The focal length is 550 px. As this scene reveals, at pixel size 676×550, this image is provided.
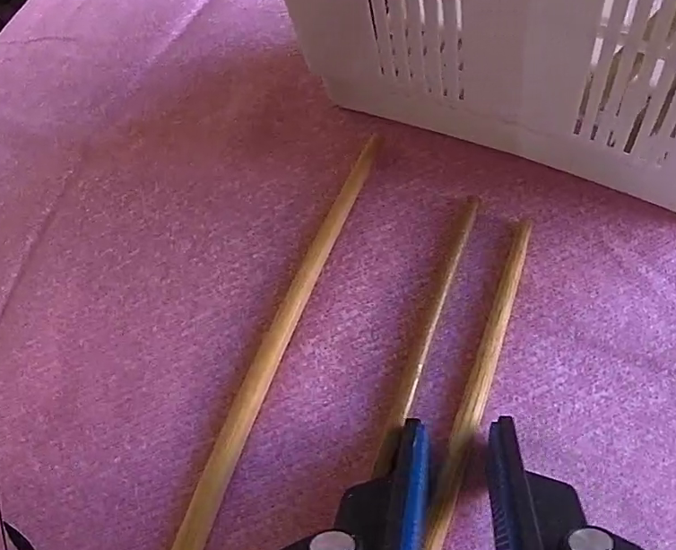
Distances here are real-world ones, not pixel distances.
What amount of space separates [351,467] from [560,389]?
55 mm

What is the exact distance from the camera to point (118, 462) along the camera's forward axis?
143 millimetres

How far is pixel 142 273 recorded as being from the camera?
0.543 feet

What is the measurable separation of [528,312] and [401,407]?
0.132 feet

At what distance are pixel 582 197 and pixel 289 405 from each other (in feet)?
0.32

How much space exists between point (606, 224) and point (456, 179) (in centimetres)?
4.4

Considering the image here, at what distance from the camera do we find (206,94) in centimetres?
19.1

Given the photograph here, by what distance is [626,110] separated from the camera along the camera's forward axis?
4.33 inches

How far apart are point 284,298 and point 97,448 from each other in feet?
0.24

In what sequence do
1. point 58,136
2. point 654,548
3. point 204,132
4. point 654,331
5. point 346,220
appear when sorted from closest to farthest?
point 654,548
point 654,331
point 346,220
point 204,132
point 58,136

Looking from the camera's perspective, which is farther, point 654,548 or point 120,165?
point 120,165

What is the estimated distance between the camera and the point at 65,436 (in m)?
0.15

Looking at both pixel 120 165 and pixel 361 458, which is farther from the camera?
pixel 120 165

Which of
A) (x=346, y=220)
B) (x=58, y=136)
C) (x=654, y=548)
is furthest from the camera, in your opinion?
(x=58, y=136)

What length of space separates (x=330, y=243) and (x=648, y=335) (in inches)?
3.46

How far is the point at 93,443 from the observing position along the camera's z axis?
0.15m

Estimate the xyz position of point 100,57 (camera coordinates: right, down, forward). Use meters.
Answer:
(-0.111, -0.097, 0.220)

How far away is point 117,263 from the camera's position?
170 millimetres

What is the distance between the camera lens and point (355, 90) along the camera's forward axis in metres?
0.16

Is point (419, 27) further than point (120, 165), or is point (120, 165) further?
point (120, 165)

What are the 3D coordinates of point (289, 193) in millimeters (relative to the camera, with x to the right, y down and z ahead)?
(-15, -24, 164)

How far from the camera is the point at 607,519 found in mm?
109

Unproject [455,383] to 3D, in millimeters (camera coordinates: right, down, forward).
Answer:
(28, 27, 131)
